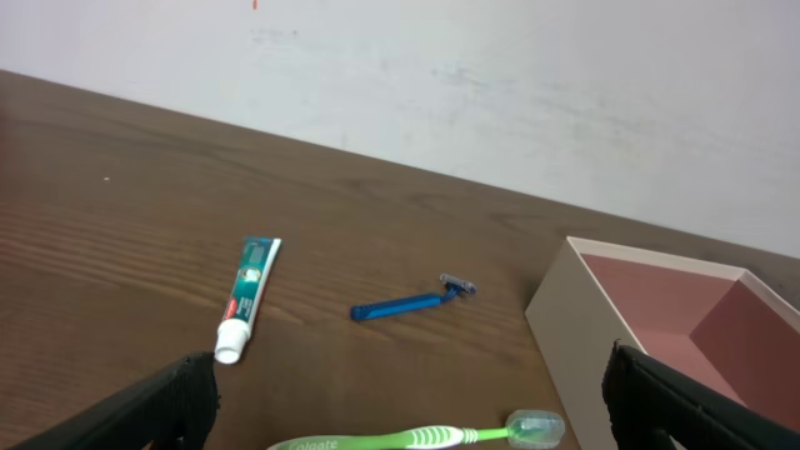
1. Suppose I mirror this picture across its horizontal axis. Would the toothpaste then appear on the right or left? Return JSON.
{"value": "left"}
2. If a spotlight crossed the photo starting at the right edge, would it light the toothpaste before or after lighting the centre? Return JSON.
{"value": "after"}
